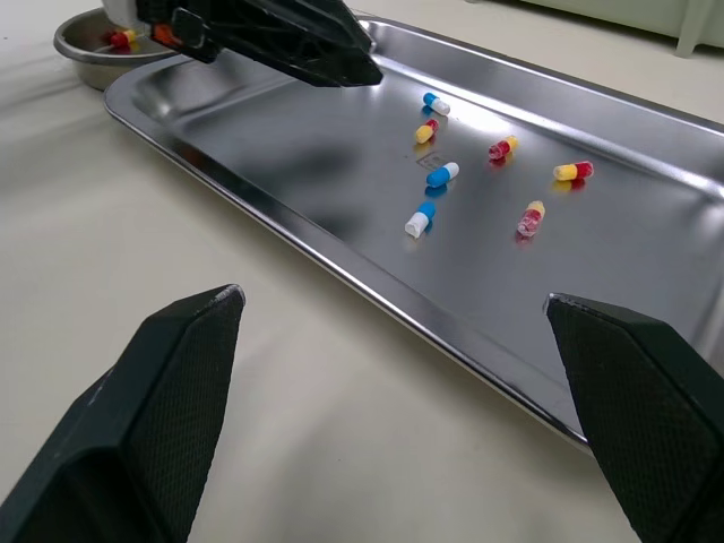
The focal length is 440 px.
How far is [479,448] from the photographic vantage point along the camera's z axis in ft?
0.394

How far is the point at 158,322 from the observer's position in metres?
0.074

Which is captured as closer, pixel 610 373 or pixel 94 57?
pixel 610 373

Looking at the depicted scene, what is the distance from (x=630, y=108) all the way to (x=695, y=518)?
0.778 feet

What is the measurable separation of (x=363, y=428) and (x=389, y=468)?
13 mm

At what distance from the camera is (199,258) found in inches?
6.66

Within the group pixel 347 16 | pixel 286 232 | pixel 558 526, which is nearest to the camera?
pixel 558 526

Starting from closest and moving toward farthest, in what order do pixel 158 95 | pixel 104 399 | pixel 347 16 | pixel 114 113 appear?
pixel 104 399 → pixel 347 16 → pixel 114 113 → pixel 158 95

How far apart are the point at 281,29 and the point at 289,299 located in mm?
109

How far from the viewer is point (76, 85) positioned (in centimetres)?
27.4

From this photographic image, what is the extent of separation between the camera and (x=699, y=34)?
34.8 centimetres

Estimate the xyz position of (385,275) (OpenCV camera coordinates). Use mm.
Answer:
(7, 0, 140)

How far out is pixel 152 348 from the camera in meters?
0.068

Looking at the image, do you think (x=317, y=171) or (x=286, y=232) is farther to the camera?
(x=317, y=171)

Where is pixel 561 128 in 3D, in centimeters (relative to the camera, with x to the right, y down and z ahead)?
(11.7, -8.5, 25.5)

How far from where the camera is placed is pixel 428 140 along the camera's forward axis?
24.3 centimetres

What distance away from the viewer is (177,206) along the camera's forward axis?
0.626ft

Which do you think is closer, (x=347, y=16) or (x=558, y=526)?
(x=558, y=526)

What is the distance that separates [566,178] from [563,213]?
0.028 m

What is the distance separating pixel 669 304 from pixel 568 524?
9.8 centimetres

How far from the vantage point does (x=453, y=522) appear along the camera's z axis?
107 millimetres

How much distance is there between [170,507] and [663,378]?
0.075m

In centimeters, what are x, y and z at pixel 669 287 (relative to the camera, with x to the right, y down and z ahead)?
(11.9, 0.5, 16.9)
